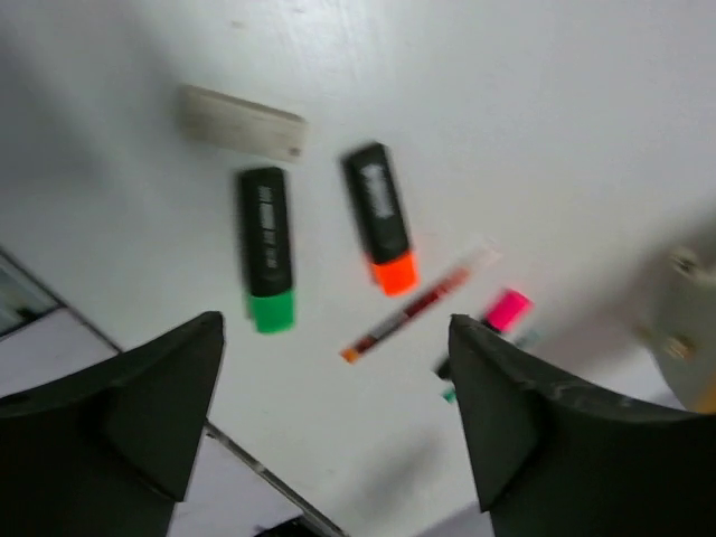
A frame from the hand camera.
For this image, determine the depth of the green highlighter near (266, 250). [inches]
approx. 9.2in
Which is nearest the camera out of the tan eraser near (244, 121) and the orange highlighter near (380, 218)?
the tan eraser
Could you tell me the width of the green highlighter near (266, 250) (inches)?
approx. 1.1in
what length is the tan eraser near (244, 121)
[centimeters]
approx. 5.6cm
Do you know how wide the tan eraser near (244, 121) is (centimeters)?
approx. 2.2cm
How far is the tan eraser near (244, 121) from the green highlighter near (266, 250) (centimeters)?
approx. 6.8cm
